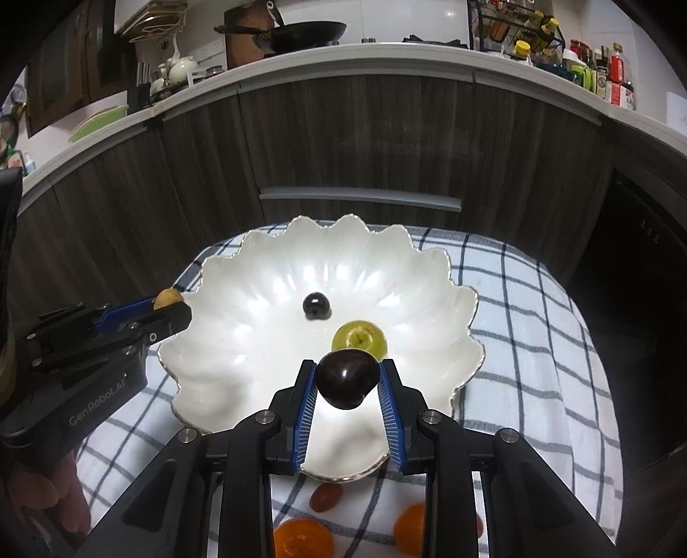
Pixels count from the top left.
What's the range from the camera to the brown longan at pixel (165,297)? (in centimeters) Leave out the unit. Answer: 14.6
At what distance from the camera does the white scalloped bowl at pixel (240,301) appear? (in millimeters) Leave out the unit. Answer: 290
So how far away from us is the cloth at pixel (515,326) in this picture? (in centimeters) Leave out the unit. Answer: 25.9
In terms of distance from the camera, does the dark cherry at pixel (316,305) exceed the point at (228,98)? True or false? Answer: False.
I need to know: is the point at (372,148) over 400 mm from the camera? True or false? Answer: True.
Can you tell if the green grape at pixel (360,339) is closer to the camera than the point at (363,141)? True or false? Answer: True.
